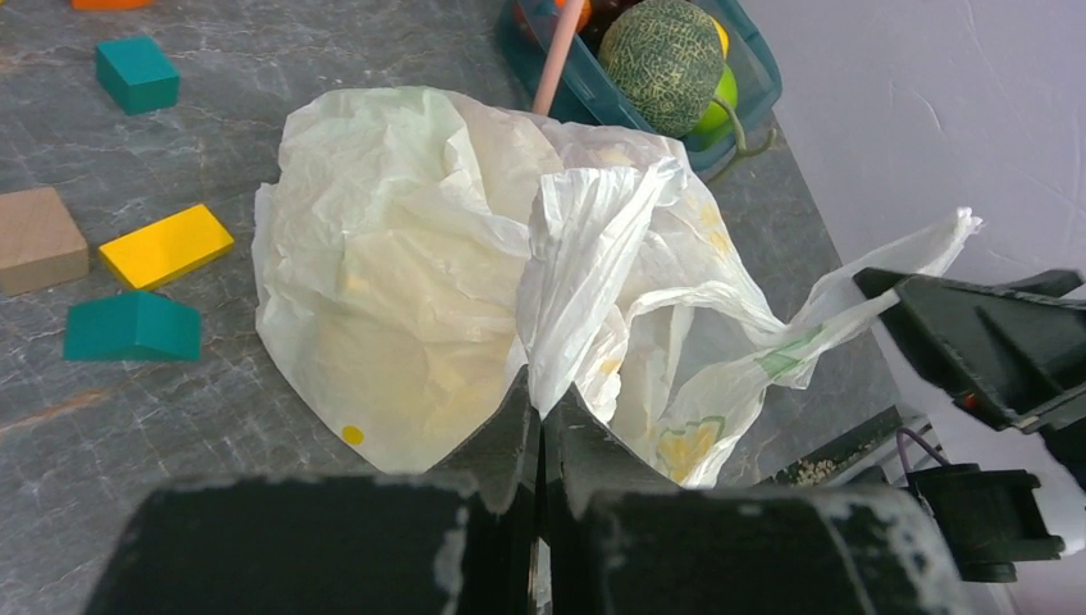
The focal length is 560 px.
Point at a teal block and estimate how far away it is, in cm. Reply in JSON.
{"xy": [133, 326], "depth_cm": 23.8}
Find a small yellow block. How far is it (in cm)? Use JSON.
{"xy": [186, 240], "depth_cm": 27.0}
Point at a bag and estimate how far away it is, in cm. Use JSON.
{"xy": [488, 240], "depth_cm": 25.6}
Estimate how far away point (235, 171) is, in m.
0.310
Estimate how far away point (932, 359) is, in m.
0.274
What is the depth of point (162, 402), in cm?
25.1
